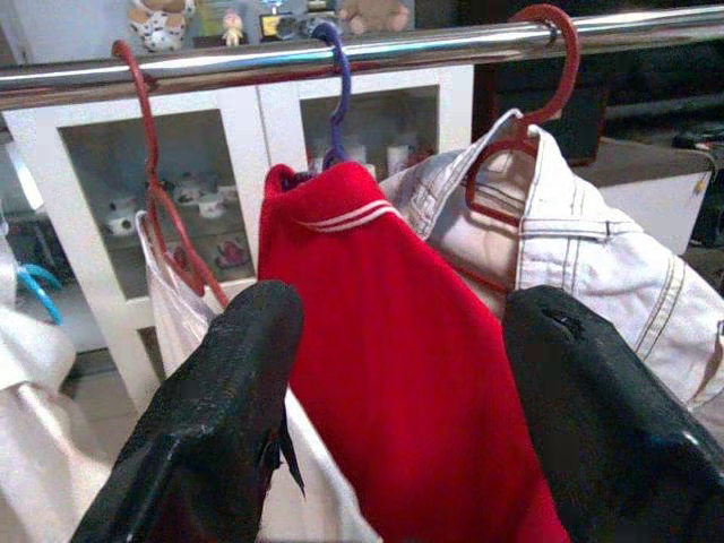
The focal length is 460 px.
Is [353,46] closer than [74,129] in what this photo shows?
Yes

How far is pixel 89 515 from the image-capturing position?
55mm

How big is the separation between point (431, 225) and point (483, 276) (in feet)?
0.18

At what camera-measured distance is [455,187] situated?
30.3 centimetres

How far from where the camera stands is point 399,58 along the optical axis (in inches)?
9.79

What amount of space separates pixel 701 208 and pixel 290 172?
1127mm

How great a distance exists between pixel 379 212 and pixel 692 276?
0.17m

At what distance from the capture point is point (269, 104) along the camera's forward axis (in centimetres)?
71.3

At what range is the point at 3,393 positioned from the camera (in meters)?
0.20

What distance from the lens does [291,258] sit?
0.30 meters

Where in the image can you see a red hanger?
[558, 100]

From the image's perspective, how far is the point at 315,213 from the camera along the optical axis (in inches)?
10.50

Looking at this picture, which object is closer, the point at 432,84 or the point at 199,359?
the point at 199,359

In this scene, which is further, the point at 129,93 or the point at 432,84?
the point at 432,84

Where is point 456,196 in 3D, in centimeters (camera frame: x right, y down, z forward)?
(6.6, -5.4, 32.7)

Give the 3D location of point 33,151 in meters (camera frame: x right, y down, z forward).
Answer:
(-0.478, -0.174, 0.656)

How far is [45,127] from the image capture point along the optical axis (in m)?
0.65

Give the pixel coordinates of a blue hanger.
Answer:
(344,82)

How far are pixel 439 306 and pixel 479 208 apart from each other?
0.11 metres
